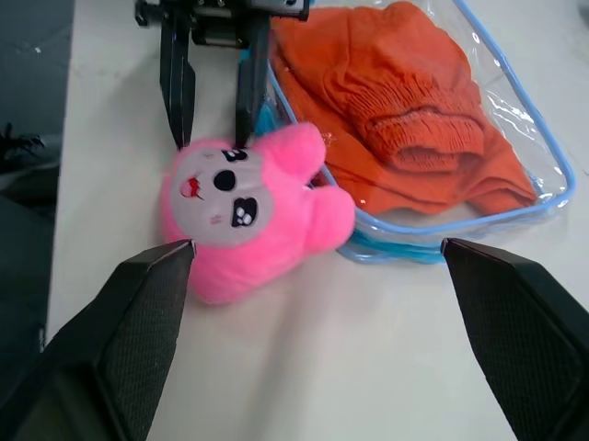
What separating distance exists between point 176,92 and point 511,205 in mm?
235

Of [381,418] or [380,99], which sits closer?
[381,418]

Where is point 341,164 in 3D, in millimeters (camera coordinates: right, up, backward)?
(33, 35, -231)

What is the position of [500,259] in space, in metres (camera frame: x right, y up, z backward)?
(0.044, -0.008, -0.077)

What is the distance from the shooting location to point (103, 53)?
10.83 inches

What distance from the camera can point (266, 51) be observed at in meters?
0.207

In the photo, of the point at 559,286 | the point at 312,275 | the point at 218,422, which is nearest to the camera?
the point at 559,286

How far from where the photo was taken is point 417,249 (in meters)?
0.219

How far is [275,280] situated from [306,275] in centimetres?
1.9

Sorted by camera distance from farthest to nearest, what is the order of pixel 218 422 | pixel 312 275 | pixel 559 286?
pixel 312 275 > pixel 218 422 > pixel 559 286

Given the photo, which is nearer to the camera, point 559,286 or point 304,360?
point 559,286

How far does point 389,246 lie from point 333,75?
132mm

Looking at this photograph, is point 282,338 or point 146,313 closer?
point 146,313

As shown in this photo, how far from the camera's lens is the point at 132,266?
73 millimetres

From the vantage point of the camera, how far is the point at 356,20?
0.967ft

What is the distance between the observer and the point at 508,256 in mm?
78

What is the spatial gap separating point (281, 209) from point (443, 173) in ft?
0.424

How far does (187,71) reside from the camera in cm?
21.5

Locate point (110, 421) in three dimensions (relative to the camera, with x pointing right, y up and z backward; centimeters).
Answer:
(-2.8, -3.2, -5.7)

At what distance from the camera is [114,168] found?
225 mm

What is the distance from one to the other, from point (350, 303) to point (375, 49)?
0.628 feet

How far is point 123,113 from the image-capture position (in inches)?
9.73

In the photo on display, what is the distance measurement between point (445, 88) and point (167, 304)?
0.263 metres
